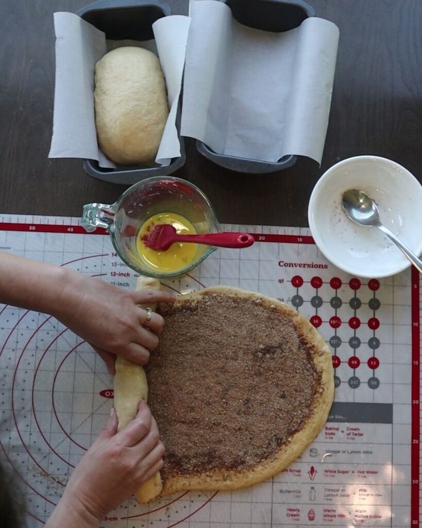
depth to the rolled dough log at (133, 396) = 939 millimeters
depth to the unbaked loaf of dough at (130, 105) = 926 millimeters
depth to the beaten egg at (174, 250) = 948 millimeters
depth to the spot at (155, 198) = 951 millimeters
depth to the glass measuring cup at (146, 208) = 956 millimeters
depth to the red pastry brush at (207, 238) = 888 millimeters
